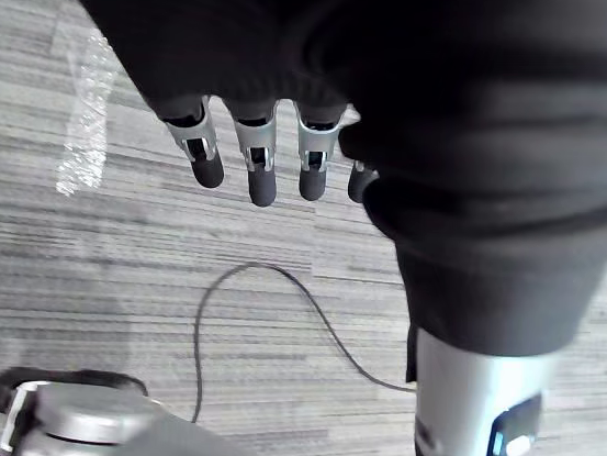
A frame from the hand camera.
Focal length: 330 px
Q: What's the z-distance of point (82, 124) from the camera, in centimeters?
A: From where the picture was taken, point (82, 124) is about 50.7 cm away.
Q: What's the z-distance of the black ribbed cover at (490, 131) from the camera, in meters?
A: In camera coordinates, the black ribbed cover at (490, 131) has a depth of 0.050 m.
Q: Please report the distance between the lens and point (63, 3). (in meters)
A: Looking through the camera, point (63, 3) is about 0.520 m away.
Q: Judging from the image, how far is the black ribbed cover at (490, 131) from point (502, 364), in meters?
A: Taking depth into account, the black ribbed cover at (490, 131) and point (502, 364) are 0.050 m apart.
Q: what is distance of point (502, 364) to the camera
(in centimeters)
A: Relative to the camera, point (502, 364) sits at a depth of 7.0 cm.
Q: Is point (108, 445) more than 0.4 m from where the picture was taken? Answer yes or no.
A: No
